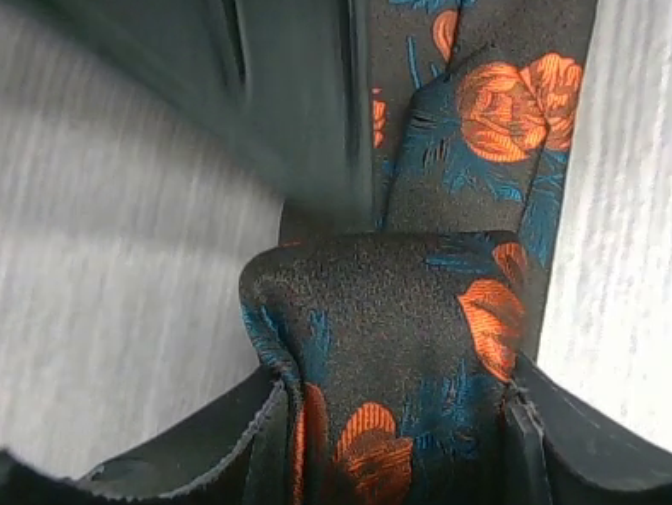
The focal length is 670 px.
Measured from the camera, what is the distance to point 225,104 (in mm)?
122

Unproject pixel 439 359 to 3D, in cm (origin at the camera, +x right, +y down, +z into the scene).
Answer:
(1.7, 1.8, 11.0)

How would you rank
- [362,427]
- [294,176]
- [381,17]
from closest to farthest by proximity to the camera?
[362,427] < [294,176] < [381,17]

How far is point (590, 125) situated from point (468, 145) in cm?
3.9

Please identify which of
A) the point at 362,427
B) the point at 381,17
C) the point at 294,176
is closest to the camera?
the point at 362,427

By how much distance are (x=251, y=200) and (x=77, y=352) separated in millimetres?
56

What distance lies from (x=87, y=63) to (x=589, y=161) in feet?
0.43

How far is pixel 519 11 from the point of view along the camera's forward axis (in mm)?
163

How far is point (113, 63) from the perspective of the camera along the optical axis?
113mm

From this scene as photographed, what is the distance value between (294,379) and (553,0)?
11.7cm

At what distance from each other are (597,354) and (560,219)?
0.04 meters

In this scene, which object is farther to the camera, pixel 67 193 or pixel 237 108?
pixel 67 193

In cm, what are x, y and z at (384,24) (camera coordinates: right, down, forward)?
(1.2, -5.5, 16.3)

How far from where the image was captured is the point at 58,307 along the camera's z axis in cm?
17.2

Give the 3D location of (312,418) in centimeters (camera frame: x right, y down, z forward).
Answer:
(-0.3, 2.4, 9.6)

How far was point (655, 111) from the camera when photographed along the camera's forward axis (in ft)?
0.55

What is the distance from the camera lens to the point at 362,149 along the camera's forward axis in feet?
0.42

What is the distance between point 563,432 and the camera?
8.6 centimetres

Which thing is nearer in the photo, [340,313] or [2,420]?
[340,313]

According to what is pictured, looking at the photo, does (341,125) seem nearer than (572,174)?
Yes

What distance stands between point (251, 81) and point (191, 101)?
0.036ft

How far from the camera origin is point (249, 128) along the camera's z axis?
125 mm

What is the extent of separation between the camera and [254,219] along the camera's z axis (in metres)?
0.17
